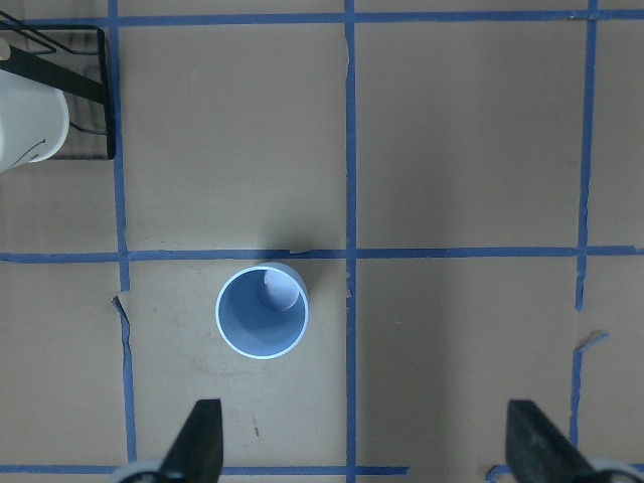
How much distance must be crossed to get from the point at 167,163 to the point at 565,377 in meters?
0.48

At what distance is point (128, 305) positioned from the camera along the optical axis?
50.0cm

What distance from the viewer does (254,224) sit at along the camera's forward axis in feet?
1.61

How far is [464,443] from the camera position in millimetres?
508

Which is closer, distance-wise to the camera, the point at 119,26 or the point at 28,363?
the point at 119,26

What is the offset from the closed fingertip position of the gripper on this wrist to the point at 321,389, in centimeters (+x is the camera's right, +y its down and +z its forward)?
(-1.6, 10.2, 34.6)

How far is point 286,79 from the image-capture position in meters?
0.48

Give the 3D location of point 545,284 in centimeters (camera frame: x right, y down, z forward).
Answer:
(23.3, 4.3, 49.2)

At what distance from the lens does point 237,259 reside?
49.5 cm

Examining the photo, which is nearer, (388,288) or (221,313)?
(221,313)

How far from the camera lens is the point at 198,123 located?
48.2 cm

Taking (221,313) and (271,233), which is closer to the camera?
(221,313)

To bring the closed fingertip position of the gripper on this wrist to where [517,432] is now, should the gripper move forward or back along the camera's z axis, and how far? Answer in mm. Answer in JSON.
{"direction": "back", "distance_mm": 24}

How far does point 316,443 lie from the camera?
0.51 meters

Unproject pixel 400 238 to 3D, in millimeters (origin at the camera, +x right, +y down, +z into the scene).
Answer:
(80, -5, 490)

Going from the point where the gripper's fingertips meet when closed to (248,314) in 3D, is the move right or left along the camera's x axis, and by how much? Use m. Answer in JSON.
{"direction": "left", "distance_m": 0.088}

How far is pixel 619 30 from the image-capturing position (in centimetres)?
46.9

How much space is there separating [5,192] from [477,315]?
516 mm

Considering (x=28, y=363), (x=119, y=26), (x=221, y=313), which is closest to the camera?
(x=221, y=313)

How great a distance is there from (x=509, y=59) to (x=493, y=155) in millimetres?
97

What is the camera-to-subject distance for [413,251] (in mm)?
491

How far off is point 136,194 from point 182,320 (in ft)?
0.47

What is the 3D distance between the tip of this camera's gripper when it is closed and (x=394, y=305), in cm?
34.2

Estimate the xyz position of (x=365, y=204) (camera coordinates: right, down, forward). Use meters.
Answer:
(0.043, -0.040, 0.487)

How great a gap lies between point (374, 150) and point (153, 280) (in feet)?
0.89

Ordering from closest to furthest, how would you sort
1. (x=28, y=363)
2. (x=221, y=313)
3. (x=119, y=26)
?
(x=221, y=313) < (x=119, y=26) < (x=28, y=363)

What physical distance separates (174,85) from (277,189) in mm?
149
